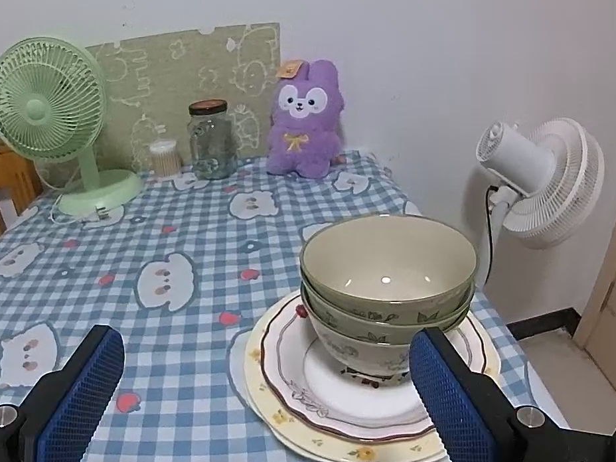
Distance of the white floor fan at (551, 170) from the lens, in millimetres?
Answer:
663 mm
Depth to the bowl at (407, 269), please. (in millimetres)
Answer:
307 mm
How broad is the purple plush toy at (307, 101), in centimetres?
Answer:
12.2 cm
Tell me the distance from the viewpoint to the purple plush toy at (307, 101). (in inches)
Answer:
27.8 in
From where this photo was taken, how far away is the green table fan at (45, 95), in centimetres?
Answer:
53.4 cm
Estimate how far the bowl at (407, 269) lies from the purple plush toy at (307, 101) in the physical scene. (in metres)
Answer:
0.473 m
